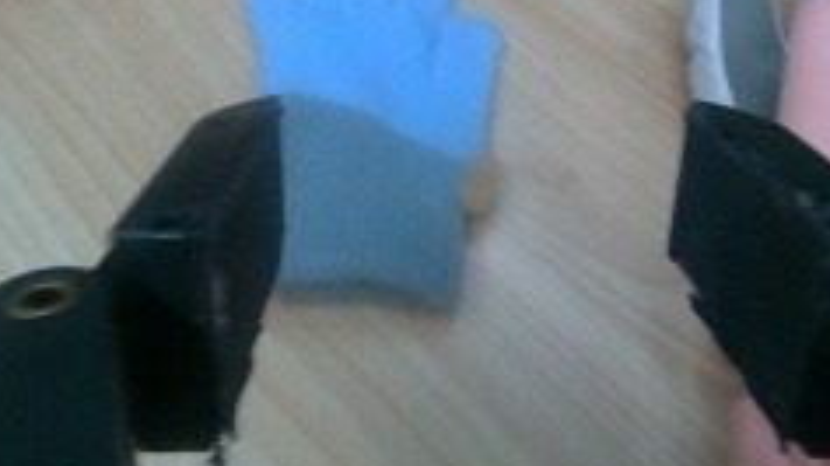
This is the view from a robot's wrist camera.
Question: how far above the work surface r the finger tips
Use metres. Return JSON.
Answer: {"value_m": 0.105}

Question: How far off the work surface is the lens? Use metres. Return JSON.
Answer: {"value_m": 0.202}

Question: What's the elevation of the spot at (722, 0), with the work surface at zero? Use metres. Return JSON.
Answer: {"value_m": 0.031}

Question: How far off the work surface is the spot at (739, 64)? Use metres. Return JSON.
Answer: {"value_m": 0.027}

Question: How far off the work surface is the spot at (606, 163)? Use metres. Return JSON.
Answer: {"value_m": 0.000}

